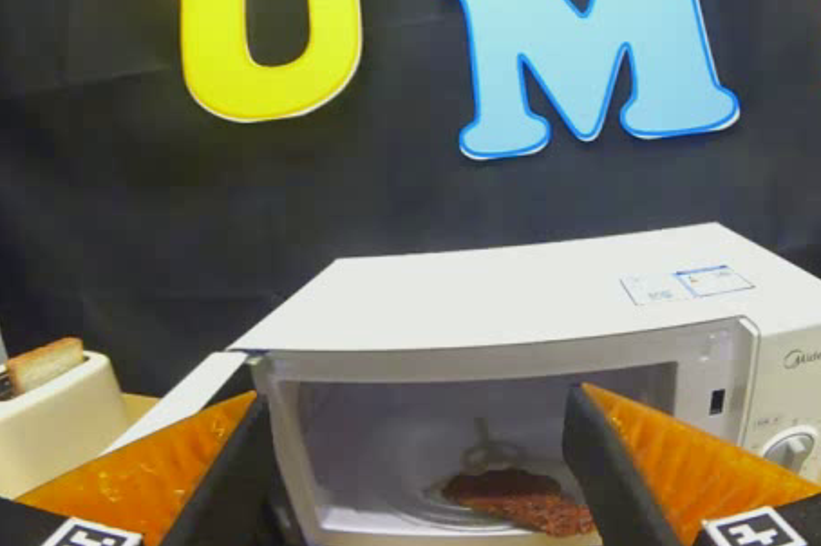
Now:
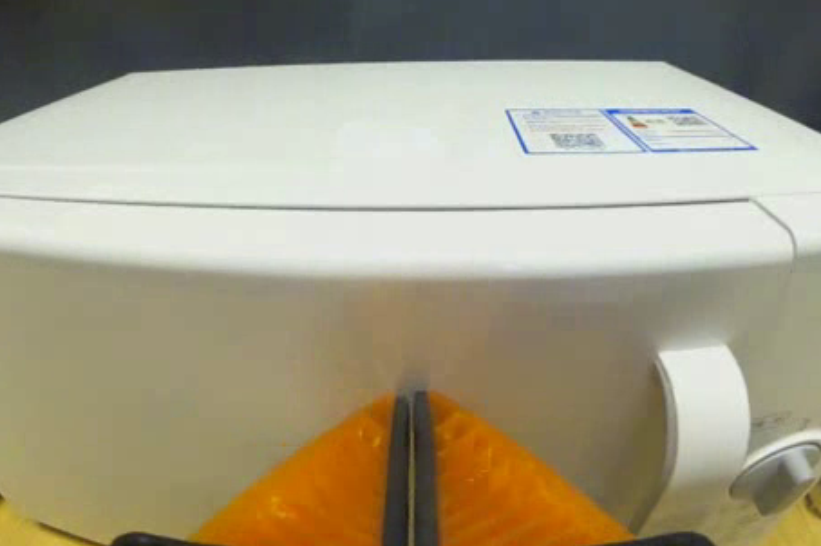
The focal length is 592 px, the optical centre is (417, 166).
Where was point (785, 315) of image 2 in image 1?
[762, 365]
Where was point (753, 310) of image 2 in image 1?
[755, 369]
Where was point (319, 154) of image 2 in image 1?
[543, 319]
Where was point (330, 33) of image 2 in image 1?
[471, 214]
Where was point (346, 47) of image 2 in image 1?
[484, 225]
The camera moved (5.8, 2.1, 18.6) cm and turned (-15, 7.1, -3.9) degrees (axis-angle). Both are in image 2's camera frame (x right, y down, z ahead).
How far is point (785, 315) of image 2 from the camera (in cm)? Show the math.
Match in image 1: (762, 365)
Lens distortion: too large to triangulate
Depth ≈ 12.4 cm
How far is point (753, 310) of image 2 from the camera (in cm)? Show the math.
Match in image 1: (755, 369)
Lens distortion: too large to triangulate
Depth ≈ 12.3 cm
